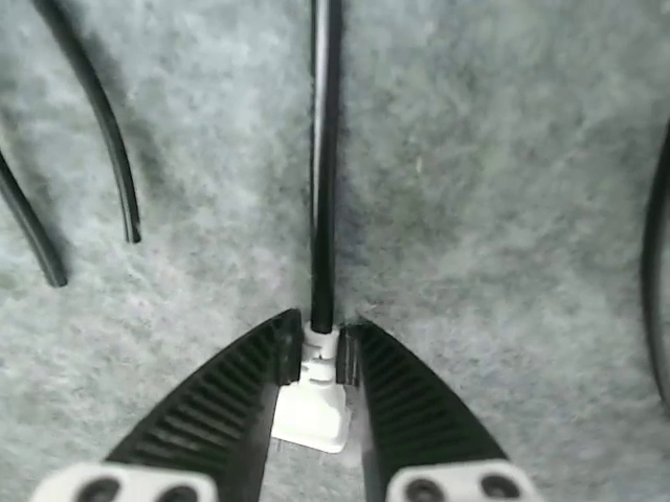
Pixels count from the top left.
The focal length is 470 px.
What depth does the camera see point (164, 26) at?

9.2 cm

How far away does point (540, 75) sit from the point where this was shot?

9.2 cm

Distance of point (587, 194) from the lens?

10.5 cm

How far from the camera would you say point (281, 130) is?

10.1 cm

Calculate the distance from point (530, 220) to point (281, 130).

6.0 cm

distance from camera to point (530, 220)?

10.9 cm

